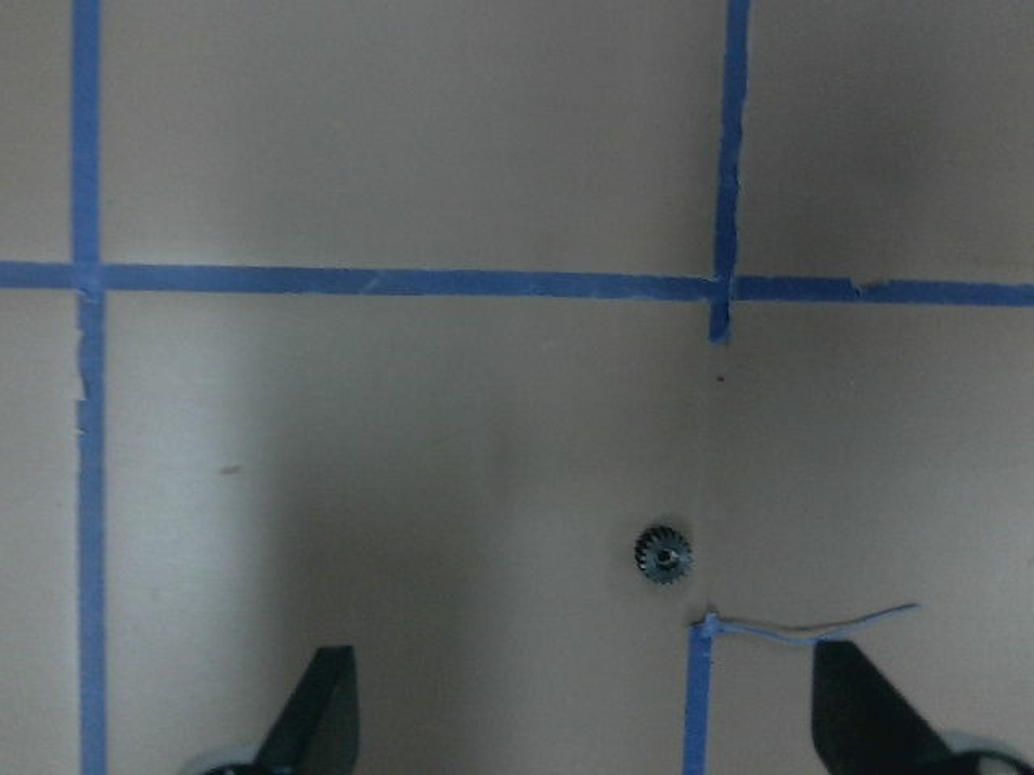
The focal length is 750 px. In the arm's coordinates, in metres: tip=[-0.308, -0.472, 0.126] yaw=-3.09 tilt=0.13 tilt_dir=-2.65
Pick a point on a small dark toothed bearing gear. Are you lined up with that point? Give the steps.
Small dark toothed bearing gear: at (663, 548)
Going straight down, the gripper lands at: (515, 512)
Offset right in the picture ≈ 0.059 m
Offset up in the picture ≈ -0.015 m
Picture right, in the arm's axes = (cos(yaw), sin(yaw)) = (cos(-3.09), sin(-3.09)) = (-0.999, -0.052)
Picture up, in the arm's axes = (-sin(yaw), cos(yaw)) = (0.052, -0.999)
Move = offset right × picture right + offset up × picture up = 0.059 × (-0.999, -0.052) + (-0.015) × (0.052, -0.999) = (-0.060, 0.012) m
Goal = tip + move = (-0.308, -0.472) + (-0.060, 0.012) = (-0.368, -0.460) m
Distance to move = √((-0.060)² + 0.012²) = 0.061 m
Lined up (within 0.02 m)? 0.061 ≥ 0.02, so no
